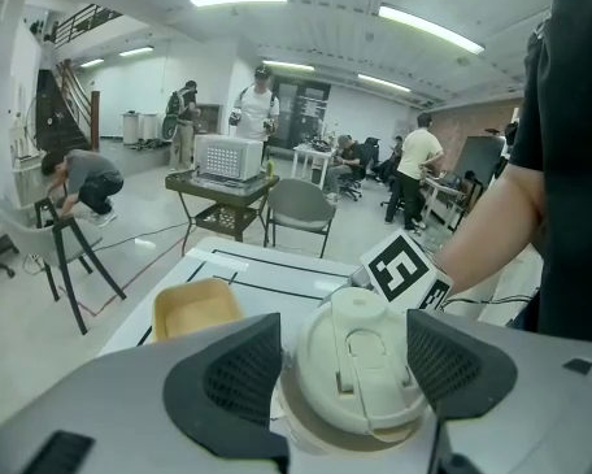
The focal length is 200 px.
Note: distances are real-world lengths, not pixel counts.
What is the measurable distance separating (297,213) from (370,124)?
5187mm

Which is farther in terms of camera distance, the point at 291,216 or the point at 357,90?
the point at 357,90

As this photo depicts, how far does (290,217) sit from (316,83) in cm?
561.3

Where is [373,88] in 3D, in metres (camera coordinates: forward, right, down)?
(4.420, 2.036, -4.299)

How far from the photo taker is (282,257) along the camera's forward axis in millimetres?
491

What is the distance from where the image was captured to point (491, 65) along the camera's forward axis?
140.4cm

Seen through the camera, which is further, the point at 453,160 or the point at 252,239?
the point at 453,160

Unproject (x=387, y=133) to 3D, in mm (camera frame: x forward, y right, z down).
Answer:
(4887, 2618, -3117)

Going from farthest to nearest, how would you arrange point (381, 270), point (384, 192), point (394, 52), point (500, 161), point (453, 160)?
point (384, 192), point (453, 160), point (394, 52), point (500, 161), point (381, 270)

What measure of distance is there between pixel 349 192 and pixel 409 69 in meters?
3.248

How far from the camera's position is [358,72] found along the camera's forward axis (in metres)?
3.630

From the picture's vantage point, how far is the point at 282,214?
1419 millimetres

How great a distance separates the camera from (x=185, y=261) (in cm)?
42.3

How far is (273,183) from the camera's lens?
1.556 metres

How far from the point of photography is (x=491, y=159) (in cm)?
164.2

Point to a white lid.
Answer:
[355, 364]

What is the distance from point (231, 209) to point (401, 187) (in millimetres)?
2429

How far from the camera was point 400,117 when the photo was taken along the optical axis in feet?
15.134
